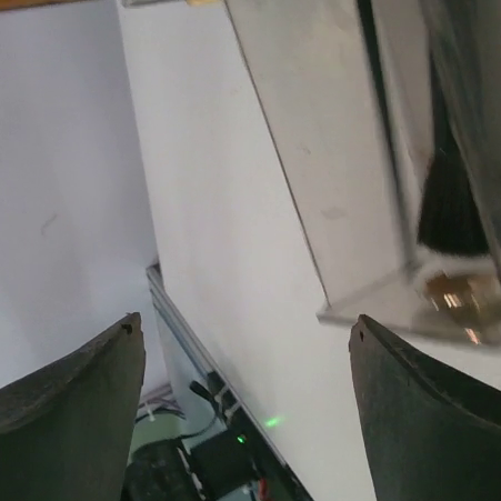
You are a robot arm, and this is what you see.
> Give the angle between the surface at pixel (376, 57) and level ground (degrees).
0
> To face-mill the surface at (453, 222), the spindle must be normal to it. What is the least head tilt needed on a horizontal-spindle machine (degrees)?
84
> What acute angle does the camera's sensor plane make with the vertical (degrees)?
24
